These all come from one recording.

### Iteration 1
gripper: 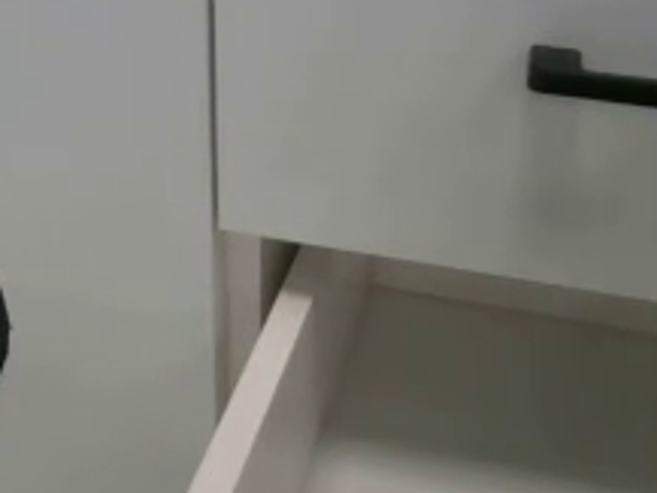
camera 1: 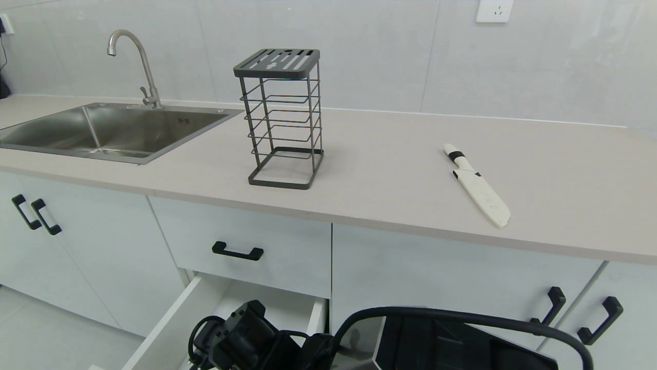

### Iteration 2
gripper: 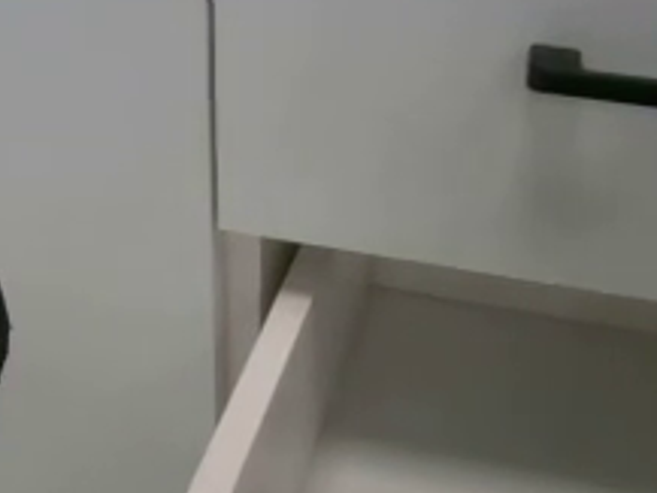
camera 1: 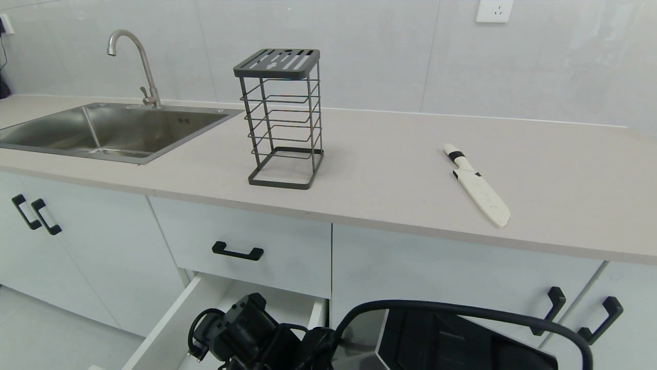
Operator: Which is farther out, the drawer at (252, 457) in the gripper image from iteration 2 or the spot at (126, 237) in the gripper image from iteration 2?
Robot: spot at (126, 237) in the gripper image from iteration 2
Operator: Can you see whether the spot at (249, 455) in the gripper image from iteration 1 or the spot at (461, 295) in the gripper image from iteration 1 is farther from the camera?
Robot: spot at (461, 295) in the gripper image from iteration 1
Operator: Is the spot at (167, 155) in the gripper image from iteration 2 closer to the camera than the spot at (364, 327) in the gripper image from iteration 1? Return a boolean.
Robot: True
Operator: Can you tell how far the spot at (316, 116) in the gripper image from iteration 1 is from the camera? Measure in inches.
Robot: 17.6
